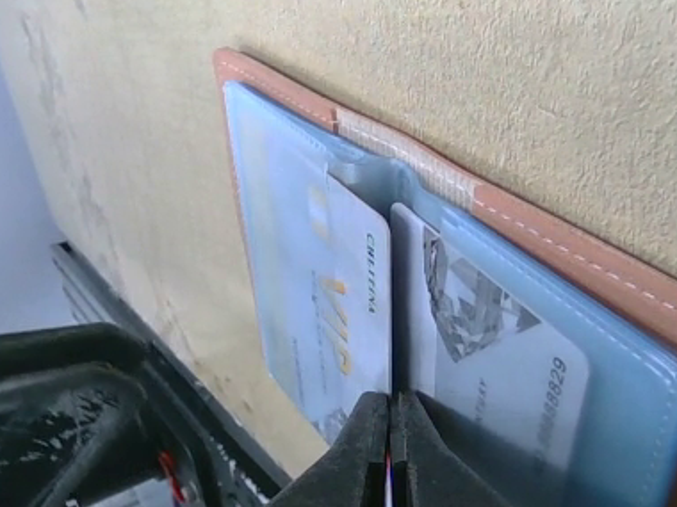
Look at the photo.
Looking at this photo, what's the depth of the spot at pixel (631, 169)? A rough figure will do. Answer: 4 inches.
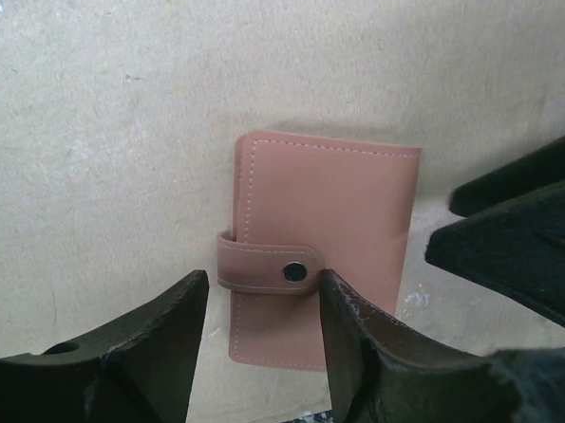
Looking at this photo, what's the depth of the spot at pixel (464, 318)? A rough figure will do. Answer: 7 inches.
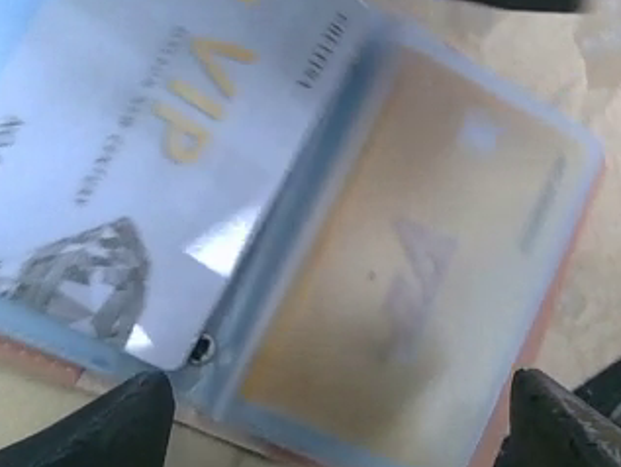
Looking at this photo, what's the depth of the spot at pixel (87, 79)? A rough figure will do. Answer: 6 inches.
